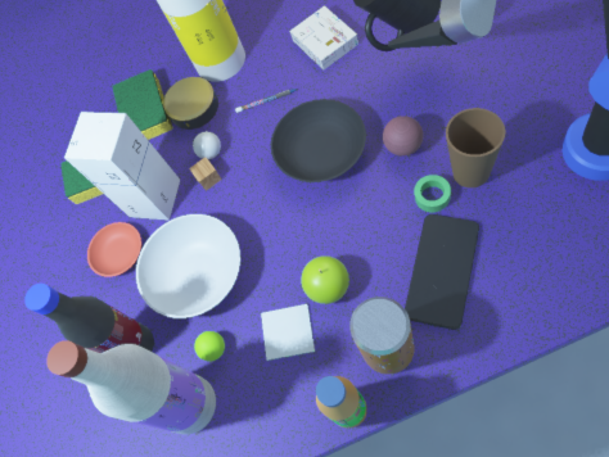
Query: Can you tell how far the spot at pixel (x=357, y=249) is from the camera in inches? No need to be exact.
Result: 33
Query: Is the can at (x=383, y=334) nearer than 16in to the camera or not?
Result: no
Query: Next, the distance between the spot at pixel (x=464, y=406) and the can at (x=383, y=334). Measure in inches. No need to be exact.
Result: 37
